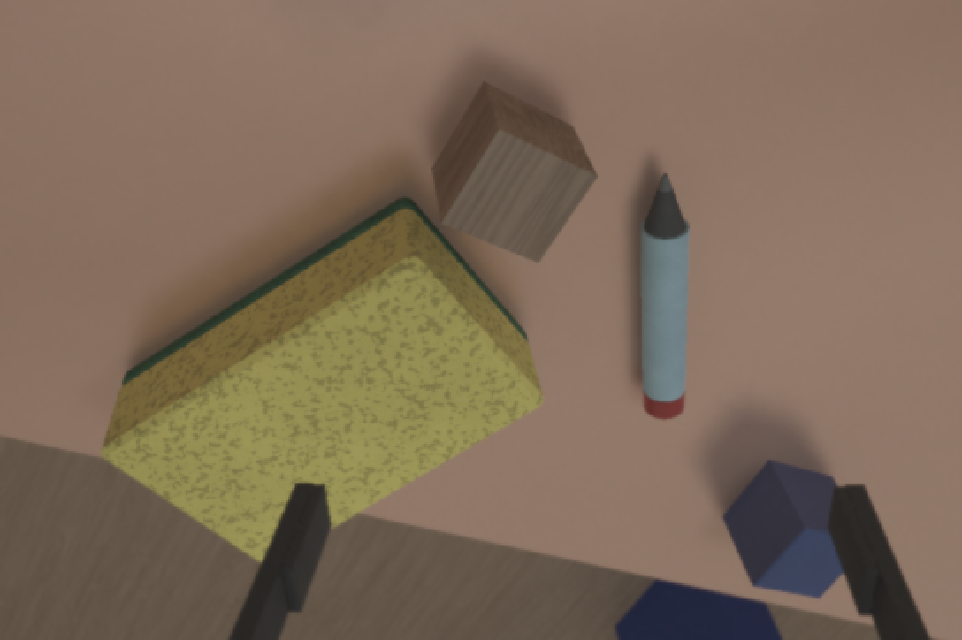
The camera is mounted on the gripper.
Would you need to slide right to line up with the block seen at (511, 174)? nope
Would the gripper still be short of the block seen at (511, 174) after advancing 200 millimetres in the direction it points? nope
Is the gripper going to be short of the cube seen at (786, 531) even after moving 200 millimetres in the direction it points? nope
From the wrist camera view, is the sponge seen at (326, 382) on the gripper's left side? yep
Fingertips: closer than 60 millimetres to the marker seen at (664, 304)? nope
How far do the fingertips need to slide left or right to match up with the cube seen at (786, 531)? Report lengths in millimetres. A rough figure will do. right 85
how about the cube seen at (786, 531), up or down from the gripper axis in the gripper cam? down
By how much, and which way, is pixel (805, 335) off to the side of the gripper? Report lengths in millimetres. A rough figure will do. right 89
